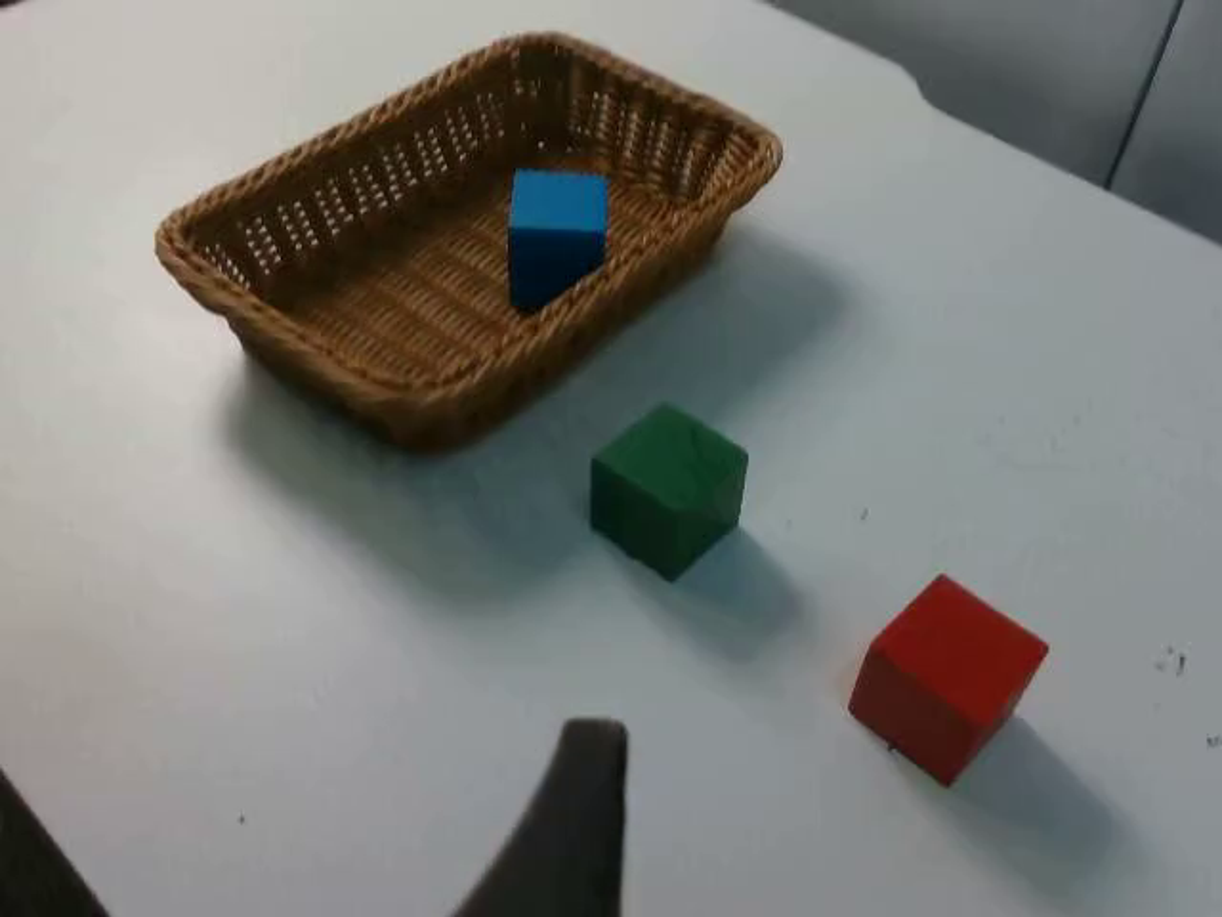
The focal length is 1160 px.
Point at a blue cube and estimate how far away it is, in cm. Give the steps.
Position in the image: (556, 230)
Opposite edges: (508, 239), (606, 239)
Span in pixels = 606 - 508 = 98 px
True span: about 4.9 cm
Depth = focal length * true span / span in pixels = 1160 * 4.9 / 98 = 58.0 cm
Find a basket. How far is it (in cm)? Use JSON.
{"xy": [430, 383], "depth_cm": 49.9}
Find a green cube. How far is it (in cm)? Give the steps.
Position in the image: (667, 488)
Opposite edges: (621, 549), (711, 428)
Span in pixels = sqrt((711 - 621)^2 + (549 - 428)^2) = 151 px
True span: about 6.8 cm
Depth = focal length * true span / span in pixels = 1160 * 6.8 / 151 = 52.2 cm
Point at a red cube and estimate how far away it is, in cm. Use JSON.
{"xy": [946, 673], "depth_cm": 43.4}
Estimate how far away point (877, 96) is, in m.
0.803
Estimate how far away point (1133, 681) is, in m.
0.496
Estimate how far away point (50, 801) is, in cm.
44.3
